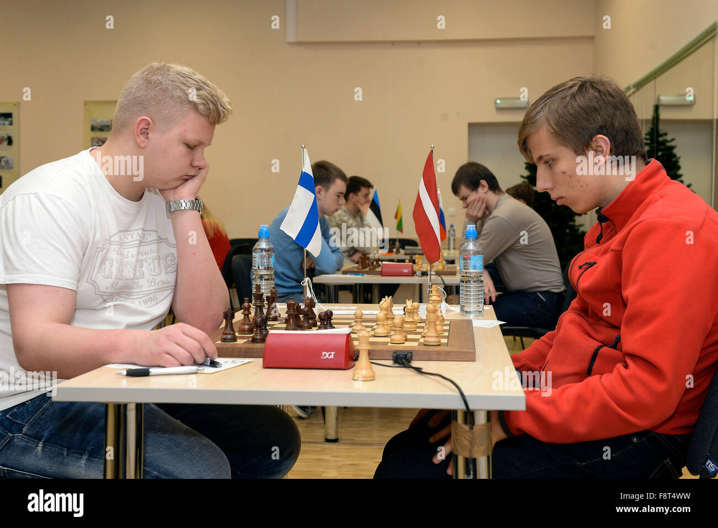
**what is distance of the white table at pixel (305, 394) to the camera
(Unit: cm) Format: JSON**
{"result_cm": 150.4}

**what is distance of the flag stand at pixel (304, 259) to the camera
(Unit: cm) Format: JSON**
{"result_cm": 251.4}

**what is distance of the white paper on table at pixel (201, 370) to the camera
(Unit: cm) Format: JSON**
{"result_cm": 161.4}

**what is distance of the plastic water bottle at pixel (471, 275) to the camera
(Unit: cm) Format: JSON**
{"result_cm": 229.0}

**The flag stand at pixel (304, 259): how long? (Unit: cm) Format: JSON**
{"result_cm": 44.1}

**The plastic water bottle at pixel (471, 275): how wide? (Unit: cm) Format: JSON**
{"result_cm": 5.5}

